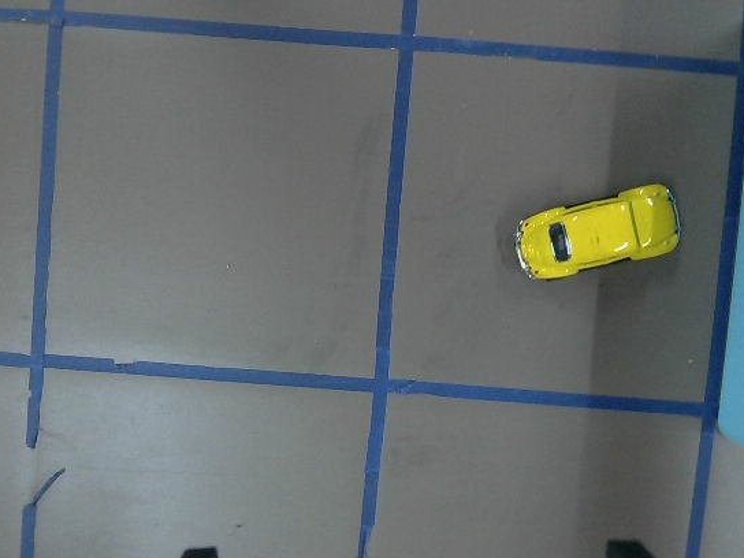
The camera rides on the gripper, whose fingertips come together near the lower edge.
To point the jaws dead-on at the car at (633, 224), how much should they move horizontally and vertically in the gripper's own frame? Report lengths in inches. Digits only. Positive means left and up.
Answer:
-6.6, 3.8
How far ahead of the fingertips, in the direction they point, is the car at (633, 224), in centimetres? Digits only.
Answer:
27.4
